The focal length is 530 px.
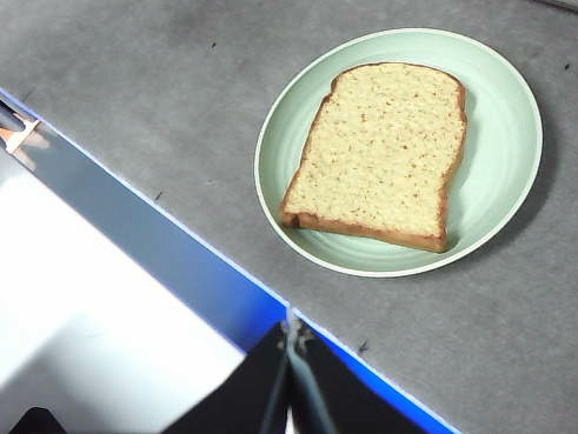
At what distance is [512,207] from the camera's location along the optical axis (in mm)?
334

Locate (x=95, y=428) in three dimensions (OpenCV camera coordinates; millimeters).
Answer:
(-139, 153, 382)

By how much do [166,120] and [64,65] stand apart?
15.6 cm

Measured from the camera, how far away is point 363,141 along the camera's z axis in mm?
384

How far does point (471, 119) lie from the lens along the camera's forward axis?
384mm

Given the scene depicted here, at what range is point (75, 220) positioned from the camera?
46.7cm

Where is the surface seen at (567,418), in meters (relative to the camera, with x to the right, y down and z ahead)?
(0.157, 0.114, 0.297)

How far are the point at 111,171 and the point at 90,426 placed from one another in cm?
21.4

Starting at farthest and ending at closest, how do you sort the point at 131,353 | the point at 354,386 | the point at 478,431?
the point at 131,353 → the point at 478,431 → the point at 354,386

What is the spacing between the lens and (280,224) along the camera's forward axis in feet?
1.248

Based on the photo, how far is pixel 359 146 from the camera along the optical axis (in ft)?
1.256

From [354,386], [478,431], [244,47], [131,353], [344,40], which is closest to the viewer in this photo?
[354,386]

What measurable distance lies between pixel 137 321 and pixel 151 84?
227 millimetres

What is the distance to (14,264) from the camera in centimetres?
46.2

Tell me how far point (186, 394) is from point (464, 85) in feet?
0.985

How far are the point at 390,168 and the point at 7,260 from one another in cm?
33.7

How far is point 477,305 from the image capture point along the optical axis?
336mm

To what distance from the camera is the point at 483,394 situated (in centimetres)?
31.5

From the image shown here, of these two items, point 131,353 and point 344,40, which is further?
point 344,40

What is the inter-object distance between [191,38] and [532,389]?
0.411 meters

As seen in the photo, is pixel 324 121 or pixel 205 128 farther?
pixel 205 128

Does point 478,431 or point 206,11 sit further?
point 206,11

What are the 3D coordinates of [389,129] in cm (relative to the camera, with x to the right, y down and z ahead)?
(7.2, -6.2, 38.2)
